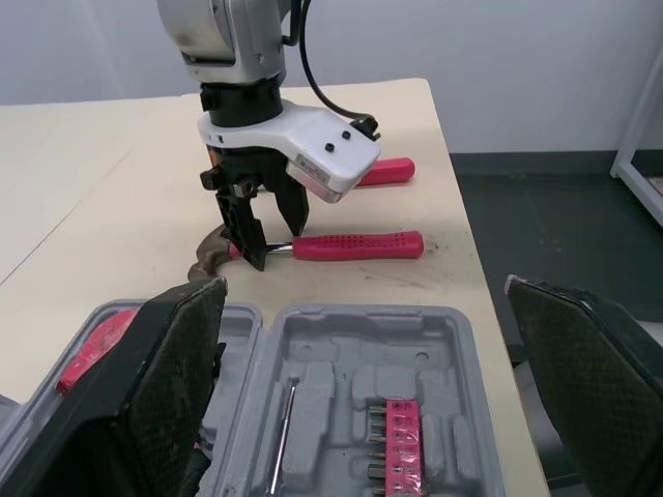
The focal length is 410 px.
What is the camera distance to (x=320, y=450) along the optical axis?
19.7 cm

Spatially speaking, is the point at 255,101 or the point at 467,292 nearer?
the point at 255,101

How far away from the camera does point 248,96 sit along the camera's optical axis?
240mm

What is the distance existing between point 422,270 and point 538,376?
0.722 feet

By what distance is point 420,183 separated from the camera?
1.302 feet

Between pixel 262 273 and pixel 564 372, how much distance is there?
0.258m

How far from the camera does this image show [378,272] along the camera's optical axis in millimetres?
309

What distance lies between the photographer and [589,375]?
0.071m

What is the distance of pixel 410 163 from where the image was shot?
39.2 centimetres

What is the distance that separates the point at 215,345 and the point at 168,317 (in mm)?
24

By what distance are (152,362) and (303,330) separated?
0.645 ft

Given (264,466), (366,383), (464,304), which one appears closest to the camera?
(264,466)

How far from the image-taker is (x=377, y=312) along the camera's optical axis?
25.1 centimetres

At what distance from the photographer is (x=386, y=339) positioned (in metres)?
0.250

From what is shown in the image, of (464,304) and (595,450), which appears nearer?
(595,450)

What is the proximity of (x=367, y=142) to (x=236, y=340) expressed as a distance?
147mm

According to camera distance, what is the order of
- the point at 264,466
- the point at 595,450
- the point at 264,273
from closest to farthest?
the point at 595,450, the point at 264,466, the point at 264,273

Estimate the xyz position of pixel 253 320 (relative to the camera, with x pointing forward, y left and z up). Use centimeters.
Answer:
(26.1, 5.1, -4.5)

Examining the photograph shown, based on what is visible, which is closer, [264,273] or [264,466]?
[264,466]

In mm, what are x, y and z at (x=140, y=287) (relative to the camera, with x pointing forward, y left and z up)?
(315, 150, -29)

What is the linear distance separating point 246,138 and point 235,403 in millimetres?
152

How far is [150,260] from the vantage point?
34.0 centimetres

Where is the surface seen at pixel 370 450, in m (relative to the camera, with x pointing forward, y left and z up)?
(0.198, -0.018, -0.098)
